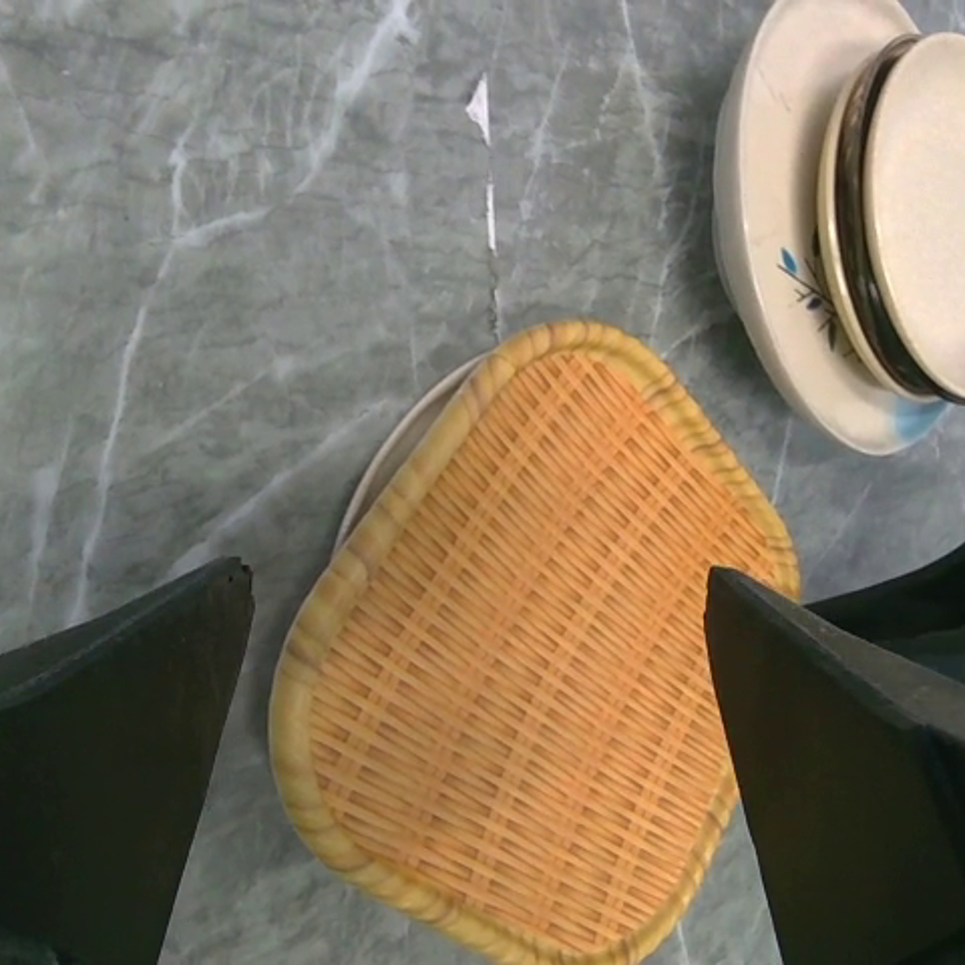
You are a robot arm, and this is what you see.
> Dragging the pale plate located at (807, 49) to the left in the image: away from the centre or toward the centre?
Toward the centre
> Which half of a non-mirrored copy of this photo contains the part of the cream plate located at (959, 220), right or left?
Right
